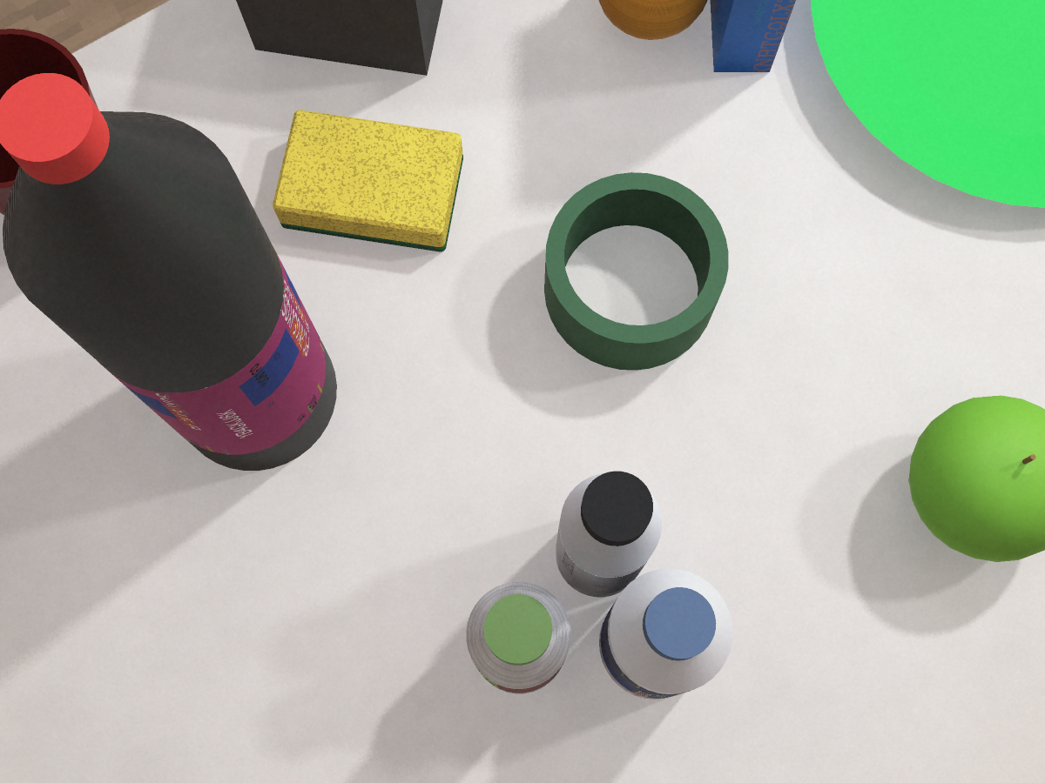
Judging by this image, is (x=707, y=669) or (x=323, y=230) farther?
(x=323, y=230)

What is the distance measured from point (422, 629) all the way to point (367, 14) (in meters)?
0.331

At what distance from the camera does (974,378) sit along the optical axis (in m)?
0.680

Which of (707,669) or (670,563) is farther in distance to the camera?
(670,563)

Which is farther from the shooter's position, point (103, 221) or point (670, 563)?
point (670, 563)

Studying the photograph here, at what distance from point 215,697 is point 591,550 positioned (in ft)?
0.737

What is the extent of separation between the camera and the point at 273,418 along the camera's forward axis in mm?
594

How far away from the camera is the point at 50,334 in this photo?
0.689m

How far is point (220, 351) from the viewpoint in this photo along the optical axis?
0.492 meters

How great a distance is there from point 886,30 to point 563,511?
37.1 centimetres

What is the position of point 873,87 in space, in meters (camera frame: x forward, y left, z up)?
(0.712, -0.201, 0.174)

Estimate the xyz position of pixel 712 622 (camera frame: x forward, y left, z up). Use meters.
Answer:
(0.528, -0.081, -0.098)

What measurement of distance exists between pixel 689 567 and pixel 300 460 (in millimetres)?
214

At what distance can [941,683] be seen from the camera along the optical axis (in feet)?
2.088

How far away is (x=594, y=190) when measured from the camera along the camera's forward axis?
0.659m

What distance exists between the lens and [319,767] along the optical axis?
62.6 centimetres

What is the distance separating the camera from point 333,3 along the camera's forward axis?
67.2cm

